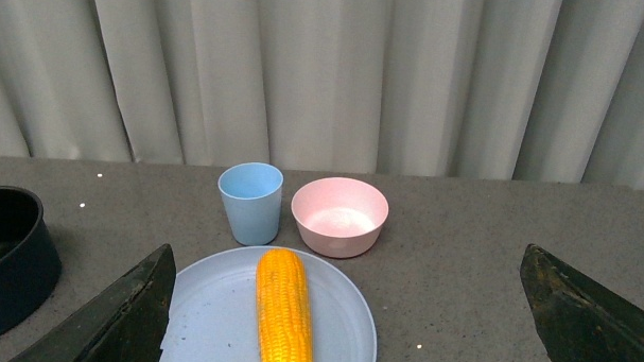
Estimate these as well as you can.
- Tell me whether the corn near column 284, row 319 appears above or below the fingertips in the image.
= below
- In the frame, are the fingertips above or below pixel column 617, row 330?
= above
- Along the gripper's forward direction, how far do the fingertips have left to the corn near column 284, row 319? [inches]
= 7.0
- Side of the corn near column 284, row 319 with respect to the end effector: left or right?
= left
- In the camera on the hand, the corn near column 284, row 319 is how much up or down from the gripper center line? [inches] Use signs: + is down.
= 9.5
